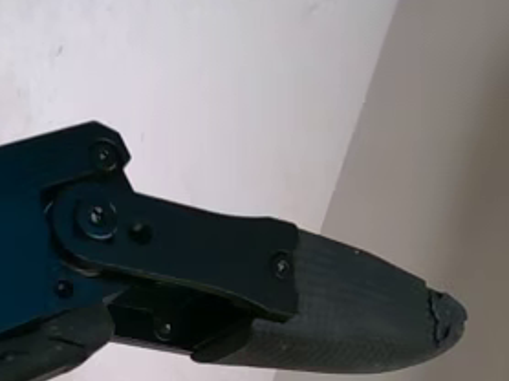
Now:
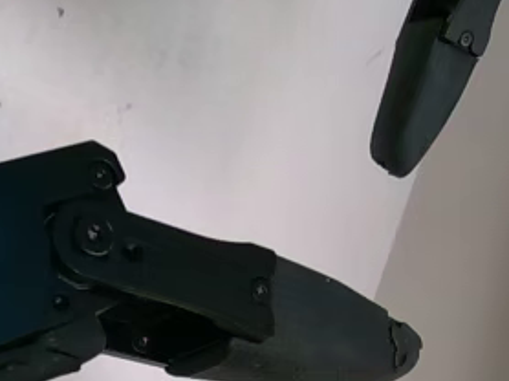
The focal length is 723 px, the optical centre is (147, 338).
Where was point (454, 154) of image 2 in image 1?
[396, 108]
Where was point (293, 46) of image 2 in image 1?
out of view
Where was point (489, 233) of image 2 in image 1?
[430, 184]
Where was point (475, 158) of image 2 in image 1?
[415, 111]
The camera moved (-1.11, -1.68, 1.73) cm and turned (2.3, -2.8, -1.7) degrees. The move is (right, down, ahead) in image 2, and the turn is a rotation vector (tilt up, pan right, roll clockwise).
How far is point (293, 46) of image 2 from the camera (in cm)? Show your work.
Same point in image 1: out of view, so can't triangulate
Depth by eye ≈ 45.4 cm
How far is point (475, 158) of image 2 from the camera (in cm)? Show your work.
Same point in image 1: (415, 111)
Lens distortion: small
Without the rotation = (415, 111) rotated by (-2.3, 2.8, 1.7) degrees = (459, 147)
Disparity in x = 459 - 475 = -16 px
Pixels from centre = 459 - 147 = 312 px
Depth = (focal length × move right - pixels from centre × move ahead) / disparity = (723 × (-1.11) - 312 × 1.73) / (-16) = (-802.53 - 539.76) / (-16) = -1342.29 / (-16) = 83.9 cm
